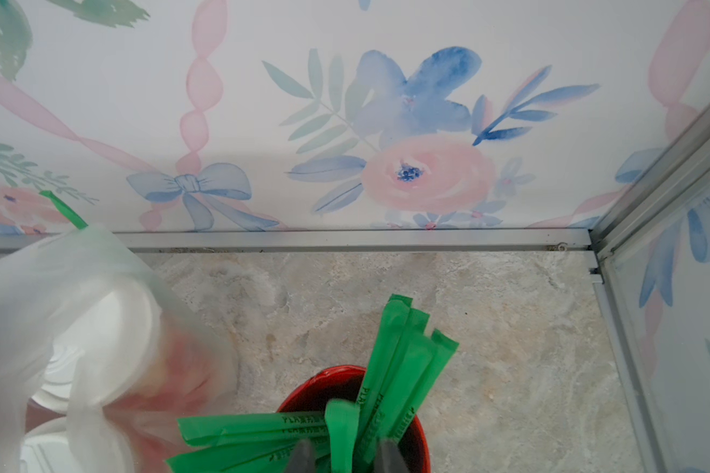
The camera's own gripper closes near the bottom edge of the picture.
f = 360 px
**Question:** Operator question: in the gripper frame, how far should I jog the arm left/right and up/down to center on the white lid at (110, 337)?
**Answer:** left 0.157 m / down 0.062 m

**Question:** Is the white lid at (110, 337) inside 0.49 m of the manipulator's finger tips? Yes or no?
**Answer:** yes

